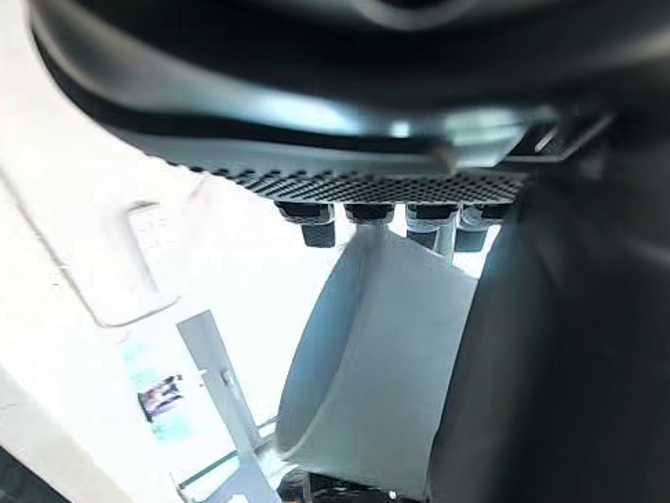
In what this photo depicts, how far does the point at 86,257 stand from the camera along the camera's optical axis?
0.865 meters

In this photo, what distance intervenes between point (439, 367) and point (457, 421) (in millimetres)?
35

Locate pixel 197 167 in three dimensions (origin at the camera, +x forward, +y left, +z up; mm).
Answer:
(71, 22, 13)

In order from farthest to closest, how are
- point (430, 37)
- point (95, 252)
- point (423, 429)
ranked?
point (95, 252), point (423, 429), point (430, 37)

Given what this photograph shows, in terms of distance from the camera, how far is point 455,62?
0.048 m

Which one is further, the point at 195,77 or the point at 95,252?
the point at 95,252

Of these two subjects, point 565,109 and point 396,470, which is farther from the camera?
point 396,470

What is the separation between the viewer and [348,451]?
100mm

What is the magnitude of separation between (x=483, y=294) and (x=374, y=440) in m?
0.056

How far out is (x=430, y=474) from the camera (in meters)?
0.069

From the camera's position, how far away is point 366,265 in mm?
107

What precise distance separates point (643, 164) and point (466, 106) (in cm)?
2.3

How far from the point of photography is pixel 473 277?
10.7cm

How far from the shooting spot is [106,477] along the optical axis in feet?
1.294

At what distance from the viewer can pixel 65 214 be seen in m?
0.806

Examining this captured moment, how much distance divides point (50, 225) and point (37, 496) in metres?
0.545

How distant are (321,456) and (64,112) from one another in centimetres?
81.7

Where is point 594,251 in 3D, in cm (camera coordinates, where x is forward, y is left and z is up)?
(4.7, -3.1, 0.0)

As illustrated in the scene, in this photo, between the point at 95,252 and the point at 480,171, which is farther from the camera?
the point at 95,252

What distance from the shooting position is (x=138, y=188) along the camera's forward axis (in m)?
0.861

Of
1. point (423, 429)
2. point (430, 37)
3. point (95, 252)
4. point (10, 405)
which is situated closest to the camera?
point (430, 37)

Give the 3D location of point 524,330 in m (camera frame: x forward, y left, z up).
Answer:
(0.052, -0.025, -0.010)

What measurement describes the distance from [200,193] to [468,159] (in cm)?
94.7
